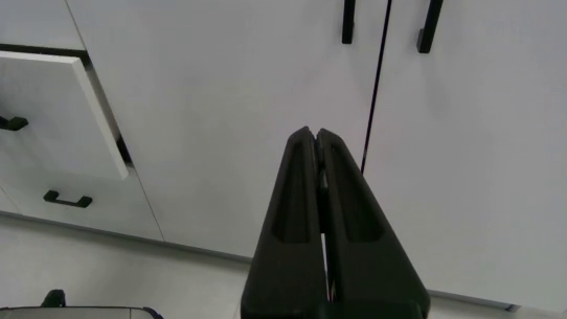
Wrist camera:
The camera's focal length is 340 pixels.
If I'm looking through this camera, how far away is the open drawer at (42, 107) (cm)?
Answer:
54.4cm
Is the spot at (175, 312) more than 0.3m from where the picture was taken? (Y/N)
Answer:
Y
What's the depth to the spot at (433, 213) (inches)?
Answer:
21.5in
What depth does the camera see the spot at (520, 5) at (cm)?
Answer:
33.3cm
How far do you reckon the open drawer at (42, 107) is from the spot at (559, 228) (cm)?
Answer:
82.9cm
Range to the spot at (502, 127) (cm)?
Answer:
42.5cm
